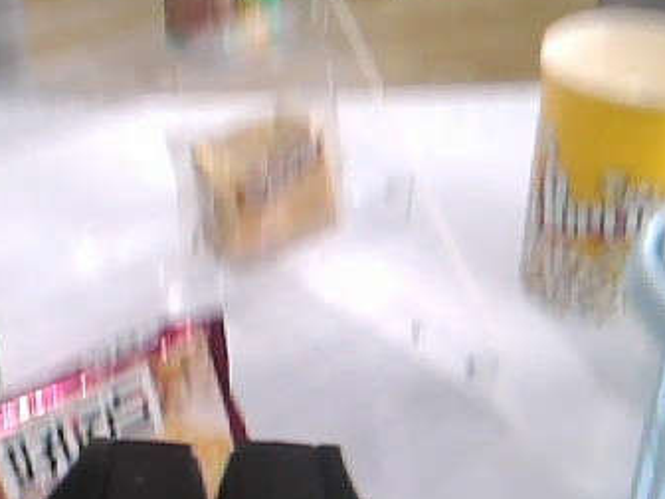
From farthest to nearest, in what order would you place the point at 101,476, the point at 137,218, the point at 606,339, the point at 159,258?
the point at 137,218 → the point at 159,258 → the point at 606,339 → the point at 101,476

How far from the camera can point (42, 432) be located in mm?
398

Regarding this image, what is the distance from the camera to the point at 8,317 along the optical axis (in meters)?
0.648

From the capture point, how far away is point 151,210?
30.42 inches

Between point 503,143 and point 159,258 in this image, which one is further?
point 503,143

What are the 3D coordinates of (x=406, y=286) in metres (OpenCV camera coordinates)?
(0.053, 0.026, 0.705)

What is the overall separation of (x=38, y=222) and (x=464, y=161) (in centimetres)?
36.4

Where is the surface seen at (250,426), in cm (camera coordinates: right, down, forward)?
(-4.9, 10.7, 57.8)

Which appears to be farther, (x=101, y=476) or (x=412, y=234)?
(x=412, y=234)

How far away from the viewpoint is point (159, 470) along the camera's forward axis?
0.342 feet

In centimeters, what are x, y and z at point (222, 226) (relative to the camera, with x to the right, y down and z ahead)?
(-5.7, -1.2, 50.3)

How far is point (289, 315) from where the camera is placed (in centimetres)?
66.9

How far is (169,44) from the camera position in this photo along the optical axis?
516 mm

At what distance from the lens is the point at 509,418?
0.597 meters

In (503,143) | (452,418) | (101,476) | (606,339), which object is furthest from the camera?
(503,143)

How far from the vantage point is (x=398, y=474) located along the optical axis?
554 mm

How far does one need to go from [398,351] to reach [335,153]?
0.167m

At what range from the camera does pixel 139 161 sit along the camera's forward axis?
841 millimetres

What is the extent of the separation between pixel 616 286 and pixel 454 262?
0.391ft

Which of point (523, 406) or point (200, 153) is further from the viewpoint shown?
point (523, 406)

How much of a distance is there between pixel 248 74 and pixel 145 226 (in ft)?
0.762

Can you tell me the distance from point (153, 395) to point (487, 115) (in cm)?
57.6

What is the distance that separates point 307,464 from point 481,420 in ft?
1.648
